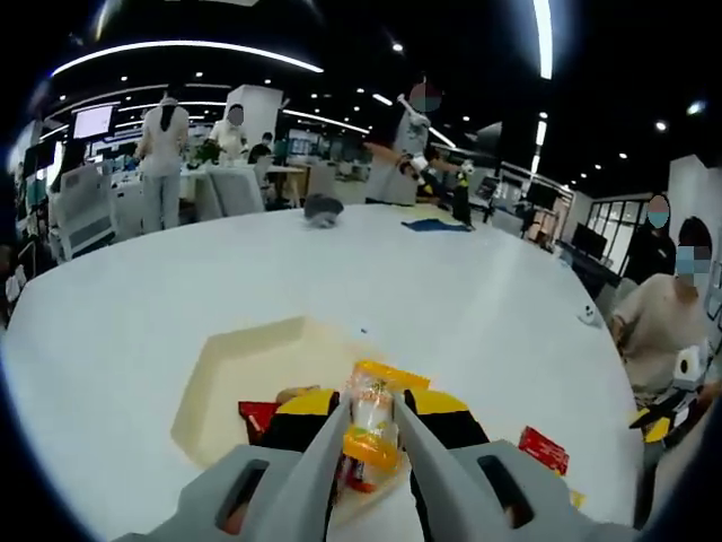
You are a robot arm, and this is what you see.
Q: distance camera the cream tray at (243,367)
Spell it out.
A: Two hundred six millimetres.
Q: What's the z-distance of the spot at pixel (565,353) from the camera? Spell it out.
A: Three hundred thirty-four millimetres.
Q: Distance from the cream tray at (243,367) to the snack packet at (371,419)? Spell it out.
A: One hundred sixty-two millimetres.
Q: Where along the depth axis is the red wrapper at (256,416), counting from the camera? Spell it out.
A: One hundred fifty-seven millimetres.
